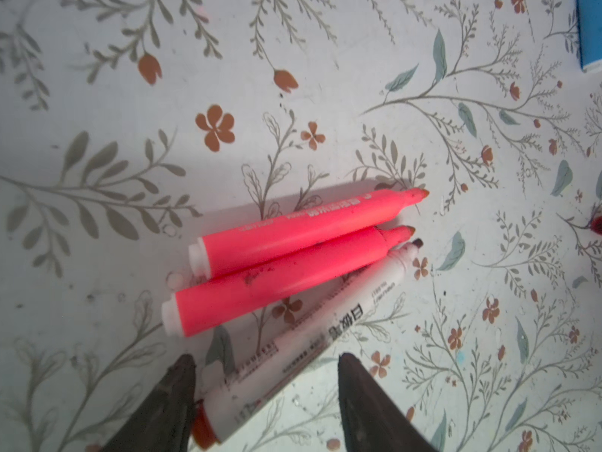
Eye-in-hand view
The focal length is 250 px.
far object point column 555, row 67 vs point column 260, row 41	Point column 555, row 67
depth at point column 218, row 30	10.2 cm
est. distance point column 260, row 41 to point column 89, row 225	10.0 cm
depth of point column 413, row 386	15.1 cm
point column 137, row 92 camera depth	8.8 cm
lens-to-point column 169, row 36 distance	9.3 cm
